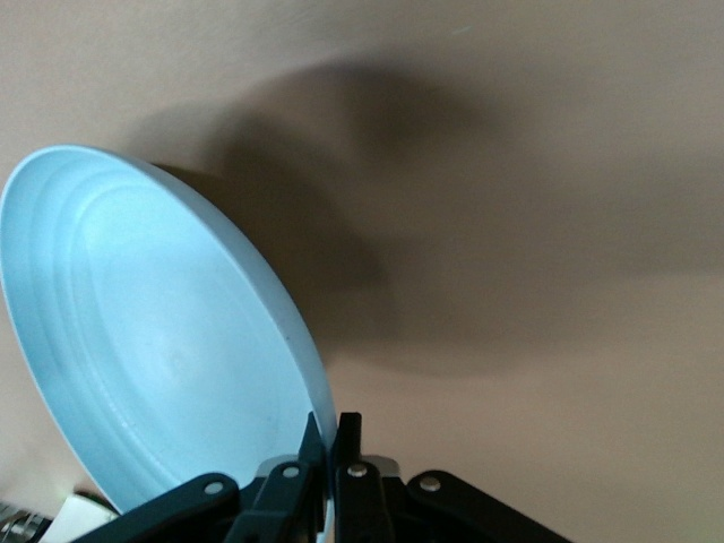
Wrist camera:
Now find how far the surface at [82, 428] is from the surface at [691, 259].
31.5 cm
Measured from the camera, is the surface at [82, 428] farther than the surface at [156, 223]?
Yes
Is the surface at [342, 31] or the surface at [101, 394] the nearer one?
The surface at [342, 31]
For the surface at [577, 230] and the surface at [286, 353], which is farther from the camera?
The surface at [577, 230]
